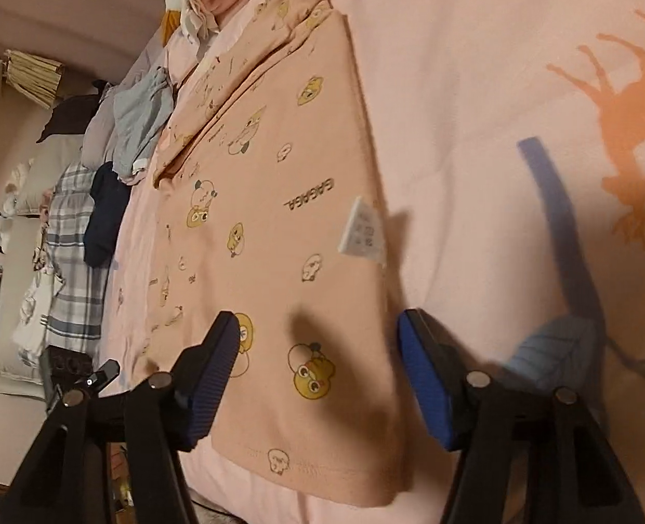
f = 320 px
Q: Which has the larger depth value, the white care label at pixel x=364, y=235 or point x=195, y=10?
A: Point x=195, y=10.
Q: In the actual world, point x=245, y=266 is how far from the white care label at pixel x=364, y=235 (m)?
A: ~0.095 metres.
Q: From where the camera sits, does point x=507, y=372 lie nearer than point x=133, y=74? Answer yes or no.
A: Yes.
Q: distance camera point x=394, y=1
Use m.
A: ~0.145 metres.
